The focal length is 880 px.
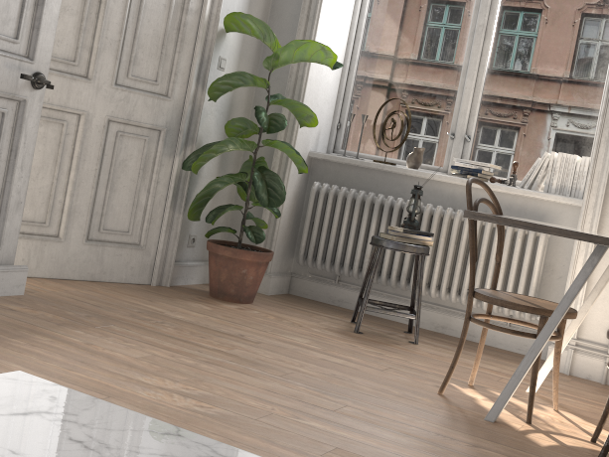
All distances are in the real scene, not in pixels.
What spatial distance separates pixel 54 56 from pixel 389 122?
2241 millimetres

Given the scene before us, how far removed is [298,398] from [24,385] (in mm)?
1862

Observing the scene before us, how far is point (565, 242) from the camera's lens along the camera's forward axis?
502 centimetres

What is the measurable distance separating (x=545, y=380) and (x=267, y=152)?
2224mm

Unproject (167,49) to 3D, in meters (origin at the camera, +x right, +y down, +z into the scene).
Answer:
(-0.77, -1.00, 4.91)

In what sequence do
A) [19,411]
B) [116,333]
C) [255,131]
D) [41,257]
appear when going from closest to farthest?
1. [19,411]
2. [116,333]
3. [41,257]
4. [255,131]

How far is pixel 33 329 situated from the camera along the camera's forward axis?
351cm

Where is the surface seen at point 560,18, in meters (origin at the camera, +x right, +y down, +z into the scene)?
(1.56, -1.28, 5.29)

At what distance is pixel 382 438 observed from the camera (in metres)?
2.90

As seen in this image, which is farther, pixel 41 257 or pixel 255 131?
pixel 255 131

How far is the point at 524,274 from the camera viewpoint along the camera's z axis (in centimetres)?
494

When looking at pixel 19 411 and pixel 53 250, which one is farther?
pixel 53 250

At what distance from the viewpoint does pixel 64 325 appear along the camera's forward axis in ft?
12.1

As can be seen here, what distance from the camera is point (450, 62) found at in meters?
5.59

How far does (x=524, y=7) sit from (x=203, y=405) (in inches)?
141

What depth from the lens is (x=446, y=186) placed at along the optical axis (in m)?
5.34

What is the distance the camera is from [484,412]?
3.51m

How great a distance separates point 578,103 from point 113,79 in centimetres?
272

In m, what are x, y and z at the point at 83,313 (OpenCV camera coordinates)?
(-0.99, 0.38, 3.98)

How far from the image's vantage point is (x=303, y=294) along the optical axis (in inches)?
226

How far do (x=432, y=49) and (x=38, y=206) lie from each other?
2.66 meters

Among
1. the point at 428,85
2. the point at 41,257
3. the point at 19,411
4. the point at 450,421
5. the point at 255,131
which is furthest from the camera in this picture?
the point at 428,85

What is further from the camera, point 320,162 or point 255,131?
point 320,162
